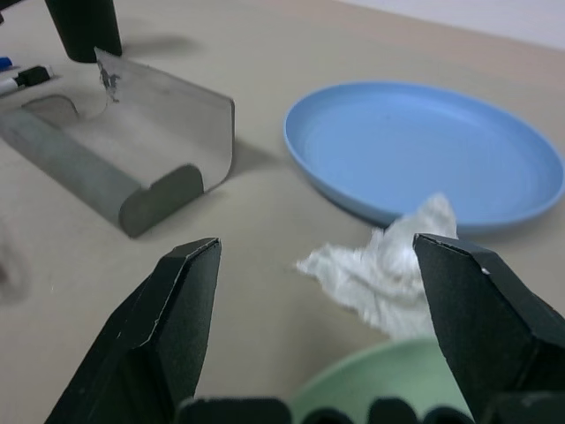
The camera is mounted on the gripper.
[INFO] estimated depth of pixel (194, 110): 0.226 metres.
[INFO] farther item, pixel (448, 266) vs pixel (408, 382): Pixel (408, 382).
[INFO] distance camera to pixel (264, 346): 0.148 metres.
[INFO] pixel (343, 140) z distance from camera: 0.262 metres.
